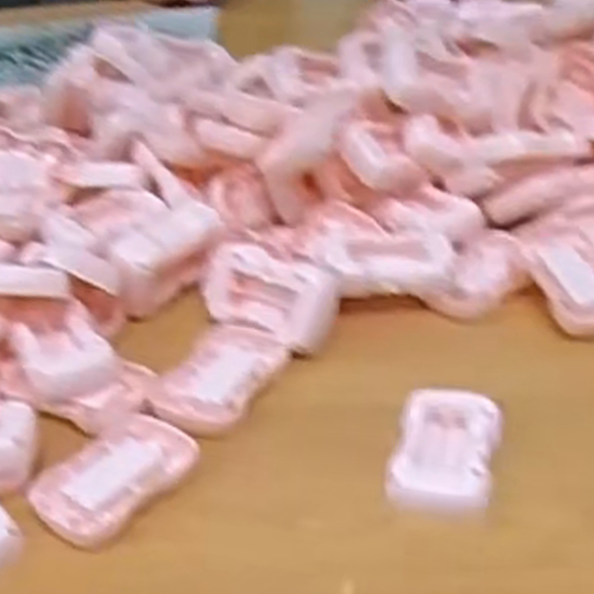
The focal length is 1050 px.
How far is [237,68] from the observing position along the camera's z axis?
2.858 feet

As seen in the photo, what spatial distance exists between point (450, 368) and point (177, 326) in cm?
17.6

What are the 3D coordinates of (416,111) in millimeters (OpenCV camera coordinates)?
(85, -133, 781)

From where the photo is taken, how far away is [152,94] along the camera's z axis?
82.9 cm

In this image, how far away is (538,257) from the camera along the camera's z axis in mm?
697

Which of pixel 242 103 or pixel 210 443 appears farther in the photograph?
pixel 242 103

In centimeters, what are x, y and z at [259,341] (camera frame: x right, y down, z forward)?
(-2.4, 2.8, 66.0)

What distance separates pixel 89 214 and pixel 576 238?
0.33m

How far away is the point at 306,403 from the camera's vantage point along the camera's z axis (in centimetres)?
61.9

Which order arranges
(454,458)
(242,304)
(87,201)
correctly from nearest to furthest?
(454,458) → (242,304) → (87,201)

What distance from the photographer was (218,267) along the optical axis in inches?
27.25

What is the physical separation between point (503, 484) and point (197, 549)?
16.4 centimetres

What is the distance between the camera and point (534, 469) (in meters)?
0.56

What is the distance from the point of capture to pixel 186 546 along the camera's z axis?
1.730 feet

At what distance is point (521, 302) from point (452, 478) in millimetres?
188

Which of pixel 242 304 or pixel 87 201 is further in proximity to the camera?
pixel 87 201

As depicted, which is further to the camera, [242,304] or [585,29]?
[585,29]

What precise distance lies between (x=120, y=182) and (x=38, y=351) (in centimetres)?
19.5

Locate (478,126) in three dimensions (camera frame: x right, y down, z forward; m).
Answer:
(0.133, -0.124, 0.800)

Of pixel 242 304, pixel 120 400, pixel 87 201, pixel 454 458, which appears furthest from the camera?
pixel 87 201

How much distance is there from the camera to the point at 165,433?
0.58m

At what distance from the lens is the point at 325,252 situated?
0.70 m

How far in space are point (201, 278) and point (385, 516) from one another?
0.24 metres
